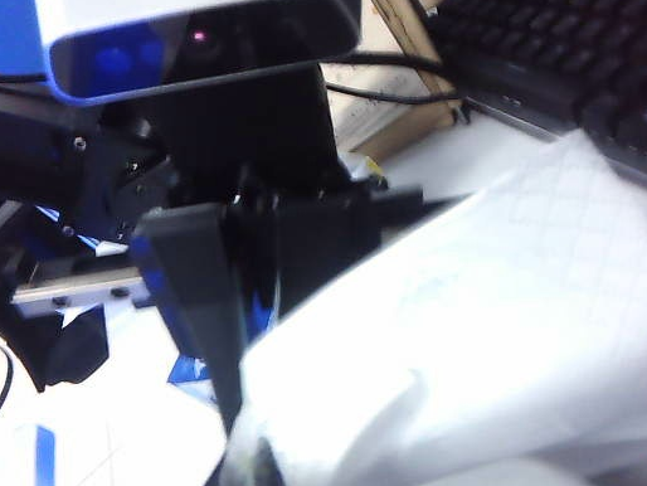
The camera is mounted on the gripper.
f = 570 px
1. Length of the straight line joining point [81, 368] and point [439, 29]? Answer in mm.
Approximately 1092 millimetres.
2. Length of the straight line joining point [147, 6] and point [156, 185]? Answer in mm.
Approximately 142 millimetres.
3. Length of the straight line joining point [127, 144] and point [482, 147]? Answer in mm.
Approximately 222 millimetres.
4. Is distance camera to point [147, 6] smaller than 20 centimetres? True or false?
True
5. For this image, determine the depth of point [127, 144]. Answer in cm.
It's about 24.4 centimetres away.
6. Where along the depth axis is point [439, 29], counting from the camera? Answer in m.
0.411 metres.
